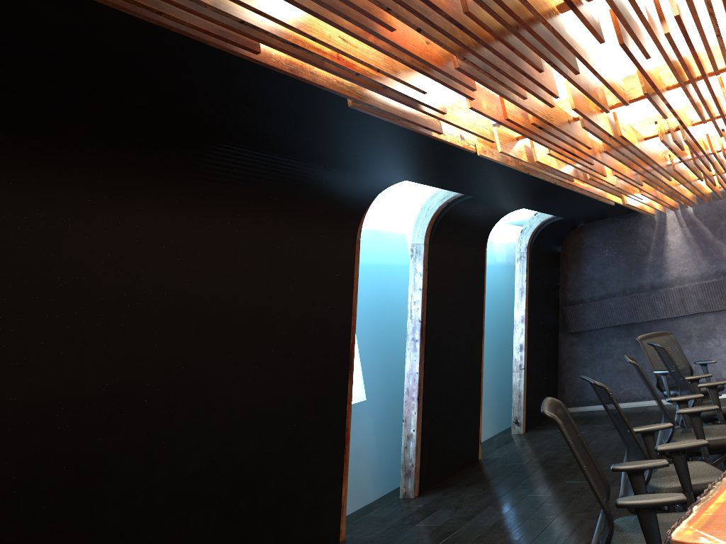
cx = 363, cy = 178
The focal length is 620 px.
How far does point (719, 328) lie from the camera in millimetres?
9555

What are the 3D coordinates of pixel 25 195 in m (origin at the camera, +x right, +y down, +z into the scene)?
(-1.82, 0.09, 3.35)

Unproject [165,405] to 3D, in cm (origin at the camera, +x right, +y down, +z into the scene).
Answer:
(-130, 149, 408)

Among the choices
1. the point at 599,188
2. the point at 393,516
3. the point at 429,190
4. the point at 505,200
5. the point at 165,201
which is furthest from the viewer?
the point at 429,190

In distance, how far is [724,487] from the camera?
8.82 ft

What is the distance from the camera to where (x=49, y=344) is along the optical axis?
136 inches

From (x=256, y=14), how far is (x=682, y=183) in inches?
263

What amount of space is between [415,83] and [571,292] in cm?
864

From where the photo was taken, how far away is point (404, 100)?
3.46 metres

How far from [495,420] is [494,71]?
26.2 feet

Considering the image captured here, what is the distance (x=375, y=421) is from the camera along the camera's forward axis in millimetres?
7321

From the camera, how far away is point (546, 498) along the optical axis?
5.89m

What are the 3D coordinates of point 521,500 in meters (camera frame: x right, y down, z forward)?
(1.52, 3.08, 5.96)

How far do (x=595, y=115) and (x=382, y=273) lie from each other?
442cm

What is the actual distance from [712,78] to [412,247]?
11.4ft

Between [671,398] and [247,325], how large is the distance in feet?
11.8

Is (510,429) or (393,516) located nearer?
(393,516)

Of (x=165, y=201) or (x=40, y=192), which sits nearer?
(x=40, y=192)

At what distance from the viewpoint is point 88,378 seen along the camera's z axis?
12.0 ft

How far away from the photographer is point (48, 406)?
3.44 metres

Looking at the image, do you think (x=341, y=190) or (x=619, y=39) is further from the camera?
(x=341, y=190)

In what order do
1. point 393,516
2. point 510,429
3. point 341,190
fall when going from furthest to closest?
point 510,429 > point 393,516 > point 341,190

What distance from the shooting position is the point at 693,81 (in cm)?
392
